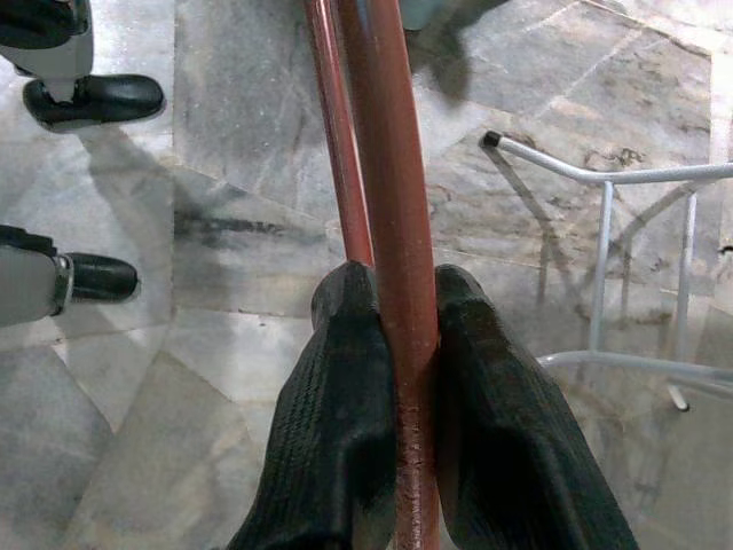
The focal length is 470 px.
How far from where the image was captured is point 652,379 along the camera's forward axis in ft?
3.48

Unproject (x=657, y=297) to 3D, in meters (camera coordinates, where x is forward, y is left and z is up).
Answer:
(1.072, -0.672, -0.062)

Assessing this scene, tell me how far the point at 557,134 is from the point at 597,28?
0.27 meters

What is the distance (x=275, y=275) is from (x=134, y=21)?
1.524ft

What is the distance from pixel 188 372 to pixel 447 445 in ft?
2.57

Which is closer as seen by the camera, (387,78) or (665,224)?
(387,78)

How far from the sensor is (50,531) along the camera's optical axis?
725 millimetres

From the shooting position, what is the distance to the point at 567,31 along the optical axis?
3.323 feet

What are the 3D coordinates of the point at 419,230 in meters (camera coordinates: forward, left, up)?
(0.069, -0.008, 0.006)

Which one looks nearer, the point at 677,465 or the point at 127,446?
the point at 127,446

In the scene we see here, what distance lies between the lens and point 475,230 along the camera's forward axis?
0.94 metres

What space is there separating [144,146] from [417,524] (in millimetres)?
801

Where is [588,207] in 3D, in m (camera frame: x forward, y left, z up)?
(1.020, -0.486, 0.135)

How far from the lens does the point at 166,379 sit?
76.6 cm

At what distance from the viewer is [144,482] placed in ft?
2.49

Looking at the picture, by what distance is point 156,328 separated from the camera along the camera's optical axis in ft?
2.49

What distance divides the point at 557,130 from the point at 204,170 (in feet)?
2.38

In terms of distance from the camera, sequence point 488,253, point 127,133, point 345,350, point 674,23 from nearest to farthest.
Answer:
point 345,350 < point 127,133 < point 488,253 < point 674,23

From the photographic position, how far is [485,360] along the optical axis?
64mm

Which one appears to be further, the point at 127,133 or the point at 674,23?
the point at 674,23

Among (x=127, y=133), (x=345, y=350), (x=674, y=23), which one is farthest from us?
(x=674, y=23)

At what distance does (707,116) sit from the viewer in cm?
113.5

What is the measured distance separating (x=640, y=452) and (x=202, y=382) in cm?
95.3
